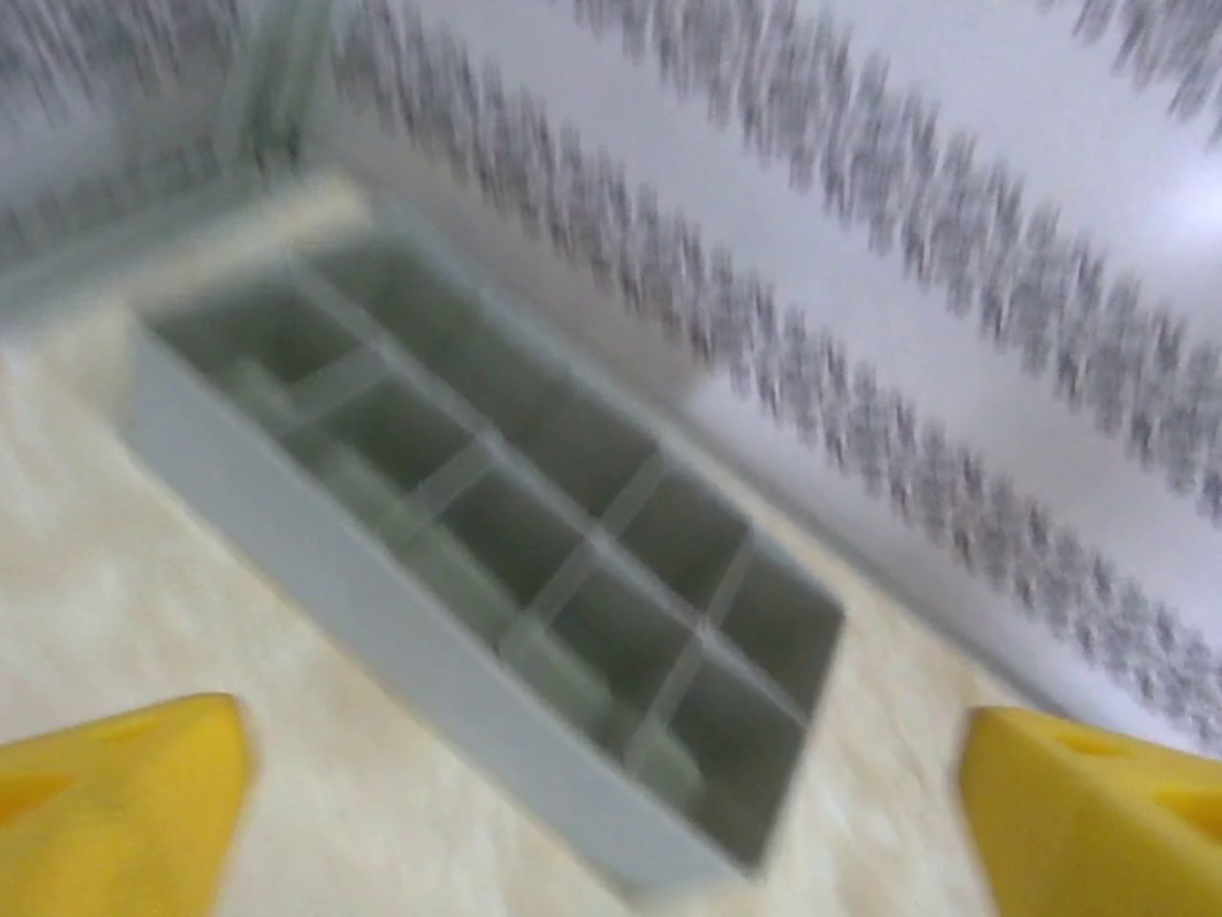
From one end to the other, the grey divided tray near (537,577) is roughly 32 cm.
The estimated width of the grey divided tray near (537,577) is 17 cm.
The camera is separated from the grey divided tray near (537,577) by 36 cm.
